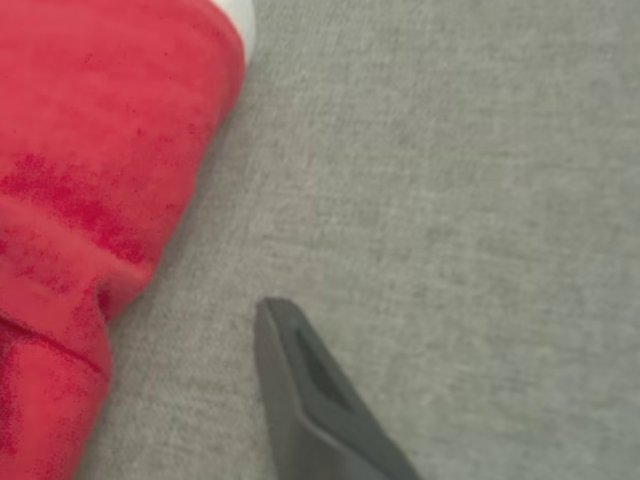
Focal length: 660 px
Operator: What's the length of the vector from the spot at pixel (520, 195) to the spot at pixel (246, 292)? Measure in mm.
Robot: About 49 mm apart.
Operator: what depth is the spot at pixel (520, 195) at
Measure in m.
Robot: Roughly 0.13 m.
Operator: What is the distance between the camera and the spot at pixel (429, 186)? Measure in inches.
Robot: 5 in or so.
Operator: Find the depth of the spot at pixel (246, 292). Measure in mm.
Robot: I'd say 113 mm.
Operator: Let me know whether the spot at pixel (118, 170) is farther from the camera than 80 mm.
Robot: Yes.
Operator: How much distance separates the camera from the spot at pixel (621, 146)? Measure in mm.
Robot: I'd say 133 mm.
